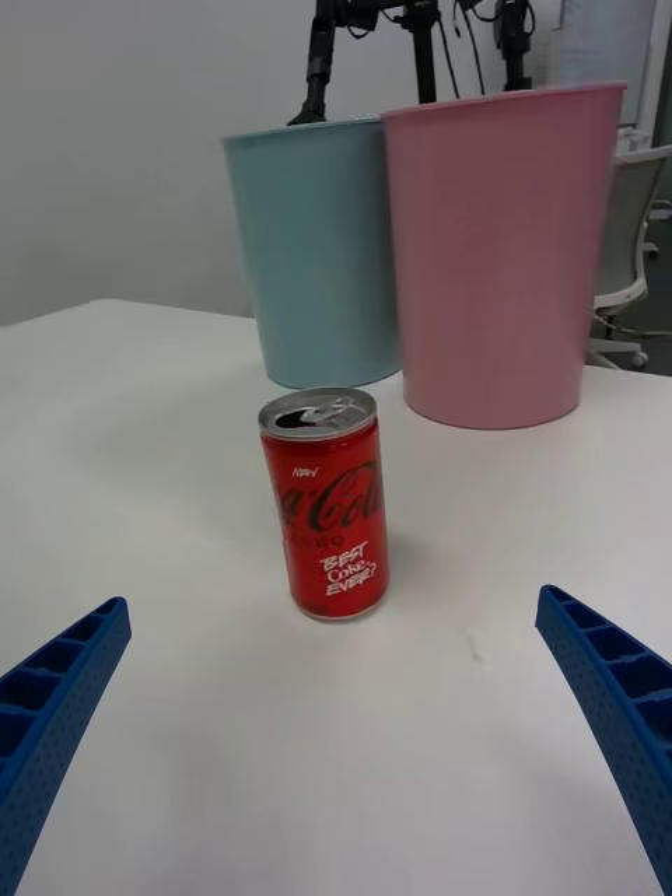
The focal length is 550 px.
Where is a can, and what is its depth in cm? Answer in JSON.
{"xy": [324, 504], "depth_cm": 23.3}
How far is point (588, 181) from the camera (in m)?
0.344
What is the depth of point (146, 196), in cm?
157.1
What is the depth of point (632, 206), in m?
2.096
